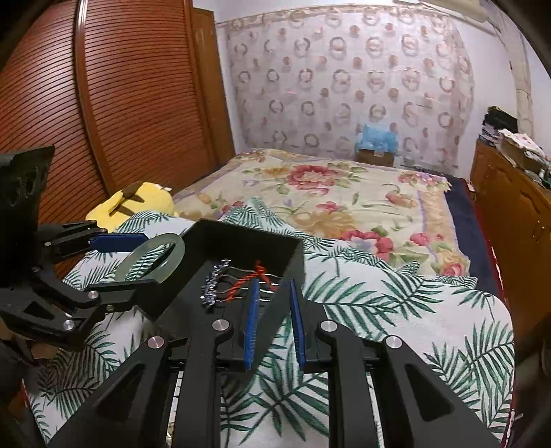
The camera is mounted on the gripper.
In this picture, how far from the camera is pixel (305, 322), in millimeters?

83

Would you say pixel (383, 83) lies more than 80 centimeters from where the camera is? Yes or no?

yes

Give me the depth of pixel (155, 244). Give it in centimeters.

16.9

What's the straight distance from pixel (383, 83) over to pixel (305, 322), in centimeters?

196.8

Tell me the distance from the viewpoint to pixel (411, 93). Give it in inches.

47.1

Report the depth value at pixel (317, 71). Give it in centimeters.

144.4

